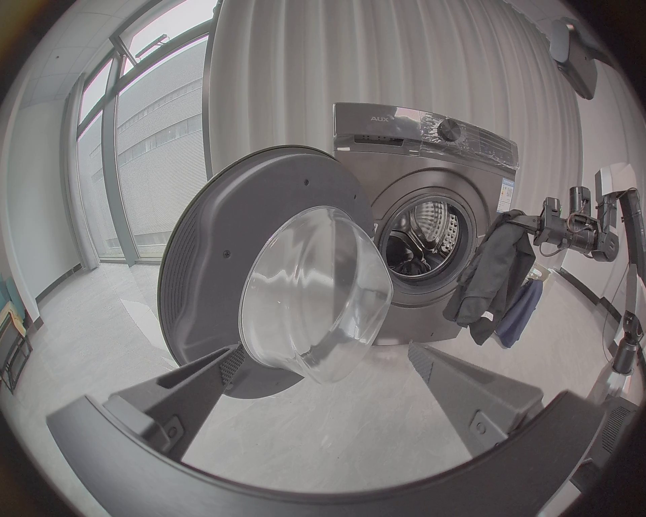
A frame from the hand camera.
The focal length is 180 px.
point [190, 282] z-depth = 14 centimeters
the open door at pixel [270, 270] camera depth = 20 centimeters
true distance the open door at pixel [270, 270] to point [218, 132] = 103 centimeters
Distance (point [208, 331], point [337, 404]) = 55 centimeters
